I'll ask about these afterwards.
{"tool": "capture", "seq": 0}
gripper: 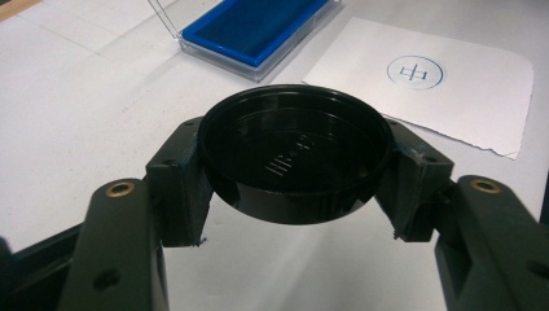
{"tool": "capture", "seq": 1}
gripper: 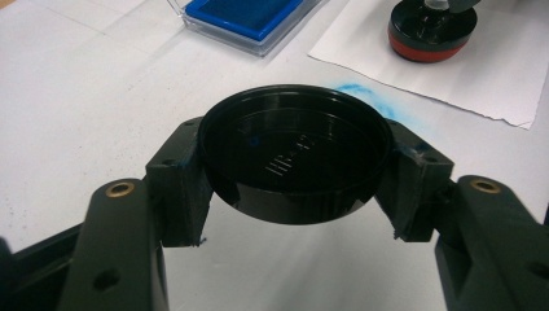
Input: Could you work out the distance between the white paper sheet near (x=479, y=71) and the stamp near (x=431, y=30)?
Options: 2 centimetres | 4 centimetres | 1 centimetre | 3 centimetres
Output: 4 centimetres
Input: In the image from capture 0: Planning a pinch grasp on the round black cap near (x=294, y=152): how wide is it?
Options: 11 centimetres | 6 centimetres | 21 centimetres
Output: 6 centimetres
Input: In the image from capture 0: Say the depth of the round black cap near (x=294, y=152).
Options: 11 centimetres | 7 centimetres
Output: 11 centimetres
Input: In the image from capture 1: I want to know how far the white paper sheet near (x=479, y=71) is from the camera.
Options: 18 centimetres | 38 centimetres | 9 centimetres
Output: 18 centimetres
